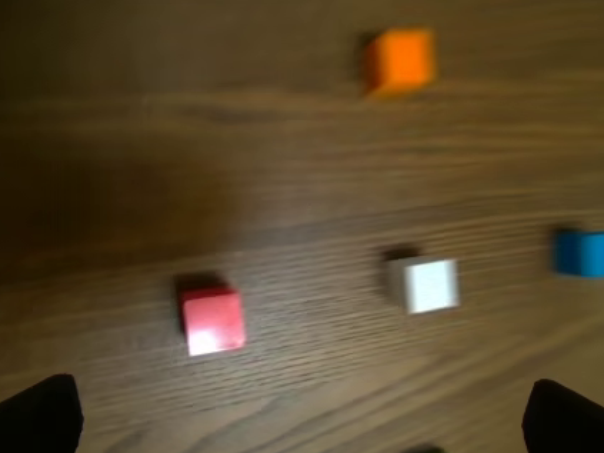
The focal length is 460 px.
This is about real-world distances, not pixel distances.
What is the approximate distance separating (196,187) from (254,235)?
39 mm

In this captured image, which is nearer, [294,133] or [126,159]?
[126,159]

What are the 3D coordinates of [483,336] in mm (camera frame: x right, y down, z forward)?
(112, 68, 285)

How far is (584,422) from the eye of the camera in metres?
0.075

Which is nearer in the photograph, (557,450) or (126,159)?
(557,450)

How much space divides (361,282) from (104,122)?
0.158 metres

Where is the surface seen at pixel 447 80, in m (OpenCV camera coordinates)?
(0.087, -0.087, 0.278)

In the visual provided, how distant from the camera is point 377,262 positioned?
264mm

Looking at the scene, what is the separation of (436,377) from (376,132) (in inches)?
5.89

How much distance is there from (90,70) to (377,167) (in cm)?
15.7

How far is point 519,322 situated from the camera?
0.961ft

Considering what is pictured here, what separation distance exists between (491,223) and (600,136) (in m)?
0.104

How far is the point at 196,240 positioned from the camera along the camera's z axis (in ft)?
0.773

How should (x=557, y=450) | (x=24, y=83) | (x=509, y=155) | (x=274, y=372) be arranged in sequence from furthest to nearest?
(x=509, y=155)
(x=274, y=372)
(x=24, y=83)
(x=557, y=450)

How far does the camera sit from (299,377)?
0.251m

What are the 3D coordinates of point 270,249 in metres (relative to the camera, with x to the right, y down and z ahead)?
(-0.017, 0.012, 0.246)

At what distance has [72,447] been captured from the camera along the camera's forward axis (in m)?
0.097

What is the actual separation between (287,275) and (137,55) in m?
0.134

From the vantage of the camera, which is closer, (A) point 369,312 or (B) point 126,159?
(B) point 126,159

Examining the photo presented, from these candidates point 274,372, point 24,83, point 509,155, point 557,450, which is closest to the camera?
point 557,450

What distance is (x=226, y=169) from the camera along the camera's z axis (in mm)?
240

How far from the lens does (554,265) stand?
0.300 metres

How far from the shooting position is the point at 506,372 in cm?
29.0
